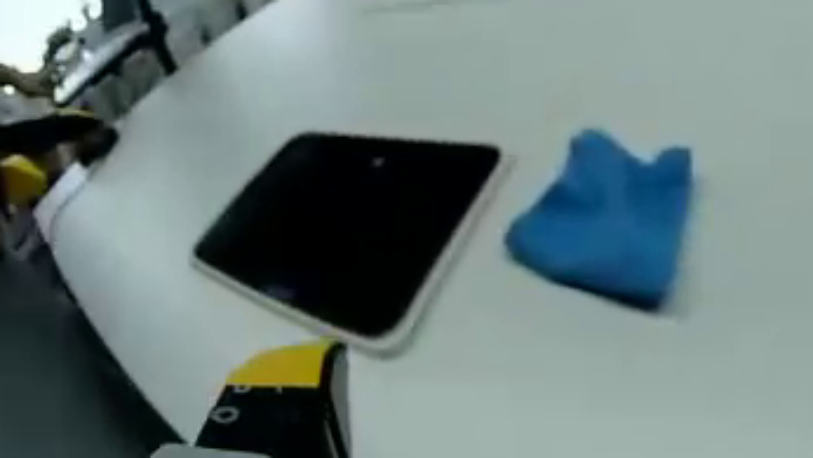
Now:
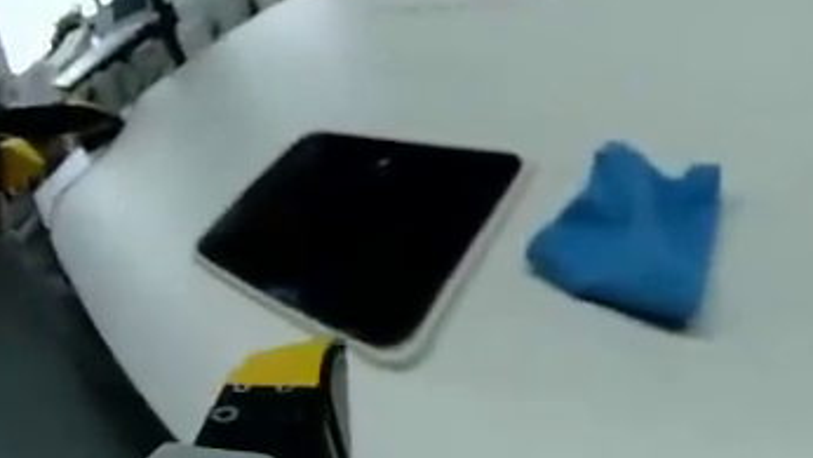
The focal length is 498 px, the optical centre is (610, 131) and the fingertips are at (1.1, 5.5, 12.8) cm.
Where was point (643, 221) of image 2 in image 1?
[615, 205]
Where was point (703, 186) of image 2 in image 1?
[674, 169]
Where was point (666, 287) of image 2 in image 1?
[640, 269]
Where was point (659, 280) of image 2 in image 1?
[633, 262]
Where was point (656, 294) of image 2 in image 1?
[631, 276]
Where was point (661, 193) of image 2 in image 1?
[633, 177]
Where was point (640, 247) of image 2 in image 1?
[614, 231]
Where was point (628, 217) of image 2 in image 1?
[601, 201]
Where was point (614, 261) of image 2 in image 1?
[589, 246]
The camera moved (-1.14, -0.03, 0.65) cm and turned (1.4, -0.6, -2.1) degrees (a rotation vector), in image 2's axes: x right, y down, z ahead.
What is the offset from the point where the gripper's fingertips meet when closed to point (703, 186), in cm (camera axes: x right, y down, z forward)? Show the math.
In image 1: (674, 169)
Lens distortion: too large to triangulate
Estimated depth ~ 25.8 cm
Right of the camera = (x - centre x) * depth / focal length = (703 - 610) * 25.8 / 498 = 4.8 cm
Down from the camera = (y - centre y) * depth / focal length = (186 - 131) * 25.8 / 498 = 2.8 cm
From the fingertips = (right, down, depth) - fingertips = (4.8, 2.8, 25.8) - (1.1, 5.5, 12.8) = (3.7, -2.7, 13.0) cm
If I closed now, would that point be between the fingertips? no
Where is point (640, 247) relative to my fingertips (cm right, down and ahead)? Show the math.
In image 1: (614, 231)
Lens distortion: small
With the camera's turn undone = (614, 231) rotated by (-1.4, 0.6, 2.1) degrees = (615, 244)
Parallax in x = 615 - 640 = -25 px
Pixels from centre = 615 - 610 = 5 px
Depth = (focal length * move right - pixels from centre * move ahead) / parallax = (498 * (-1.14) - 5 * 0.65) / (-25) = (-567.72 - 3.25) / (-25) = -570.97 / (-25) = 22.8 cm
Right of the camera = (x - centre x) * depth / focal length = (640 - 610) * 22.8 / 498 = 1.4 cm
Down from the camera = (y - centre y) * depth / focal length = (247 - 131) * 22.8 / 498 = 5.3 cm
From the fingertips = (right, down, depth) - fingertips = (1.4, 5.3, 22.8) - (1.1, 5.5, 12.8) = (0.3, -0.2, 10.0) cm
If I closed now, would that point be between the fingertips? no
